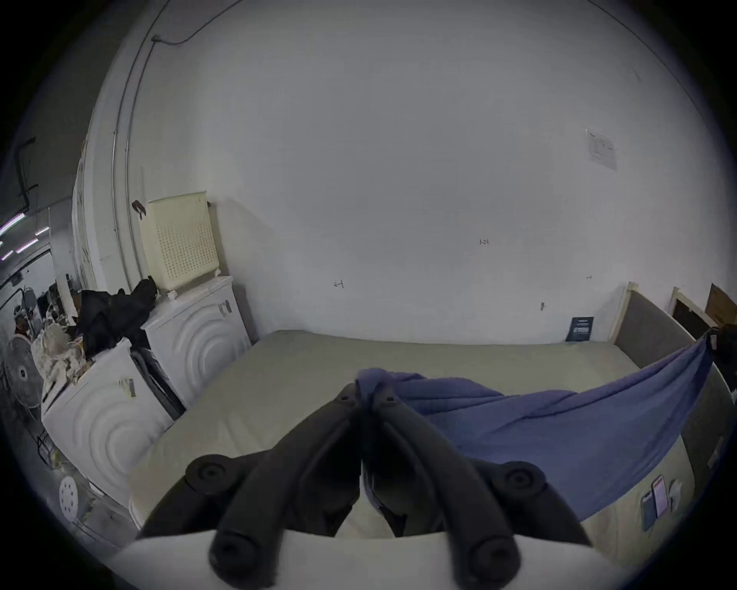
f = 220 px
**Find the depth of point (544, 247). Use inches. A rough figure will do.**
Roughly 28in.

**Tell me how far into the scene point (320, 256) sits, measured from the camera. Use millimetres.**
976mm from the camera.

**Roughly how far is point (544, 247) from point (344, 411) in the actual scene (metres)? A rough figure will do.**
About 1.02m.

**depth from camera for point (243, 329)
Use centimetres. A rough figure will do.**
111cm or so.

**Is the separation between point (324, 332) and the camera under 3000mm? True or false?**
True.

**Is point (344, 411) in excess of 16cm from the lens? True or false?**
False.

